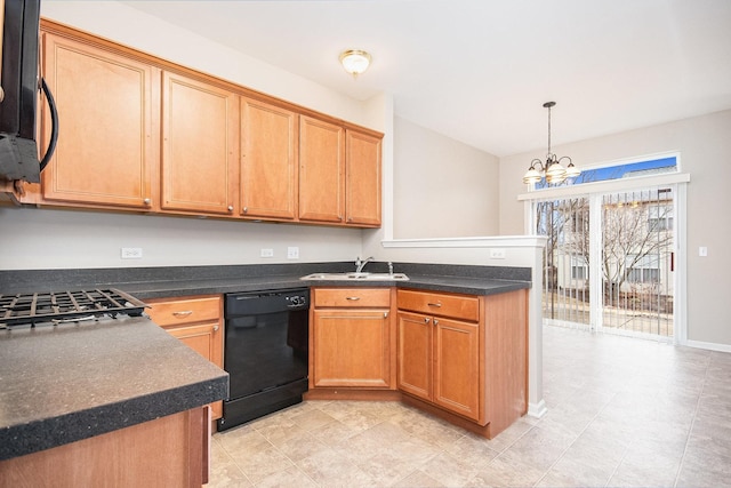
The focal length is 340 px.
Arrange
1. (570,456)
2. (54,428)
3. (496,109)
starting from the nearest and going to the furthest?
(54,428), (570,456), (496,109)

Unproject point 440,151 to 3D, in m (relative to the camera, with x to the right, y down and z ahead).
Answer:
(1.07, -1.32, 4.89)

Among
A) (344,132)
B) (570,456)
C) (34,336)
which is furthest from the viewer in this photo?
(344,132)

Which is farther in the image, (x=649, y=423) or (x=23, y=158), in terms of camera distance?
(x=649, y=423)

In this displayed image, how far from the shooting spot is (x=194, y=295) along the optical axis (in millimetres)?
2025

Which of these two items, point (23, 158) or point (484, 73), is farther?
point (484, 73)

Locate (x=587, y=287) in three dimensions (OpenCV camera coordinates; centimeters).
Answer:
(326, 64, 503)

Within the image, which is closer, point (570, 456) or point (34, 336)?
point (34, 336)

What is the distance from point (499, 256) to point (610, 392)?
1.47 meters

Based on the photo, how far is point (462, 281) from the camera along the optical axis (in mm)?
2441

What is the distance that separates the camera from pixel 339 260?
354 cm

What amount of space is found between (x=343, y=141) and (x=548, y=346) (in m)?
3.35

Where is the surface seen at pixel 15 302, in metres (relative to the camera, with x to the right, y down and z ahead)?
(-1.34, 0.22, 1.32)

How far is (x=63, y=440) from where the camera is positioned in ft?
1.51

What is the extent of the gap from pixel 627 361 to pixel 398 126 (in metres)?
3.60

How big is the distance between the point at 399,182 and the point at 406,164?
0.96ft

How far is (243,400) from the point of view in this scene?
2.23 metres

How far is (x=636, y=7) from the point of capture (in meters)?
2.37

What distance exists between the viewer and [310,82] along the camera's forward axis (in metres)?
3.35

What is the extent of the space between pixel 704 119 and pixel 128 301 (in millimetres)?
5974

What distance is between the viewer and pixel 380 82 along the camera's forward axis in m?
3.40

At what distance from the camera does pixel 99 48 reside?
77.5 inches

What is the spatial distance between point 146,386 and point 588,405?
9.79 ft
